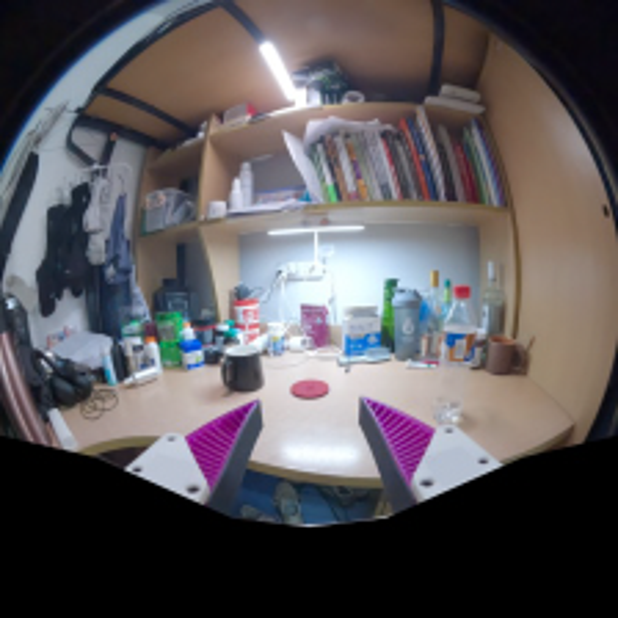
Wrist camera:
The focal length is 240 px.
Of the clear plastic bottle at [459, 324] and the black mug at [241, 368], the clear plastic bottle is taller.
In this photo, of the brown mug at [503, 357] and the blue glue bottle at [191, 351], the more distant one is the blue glue bottle.
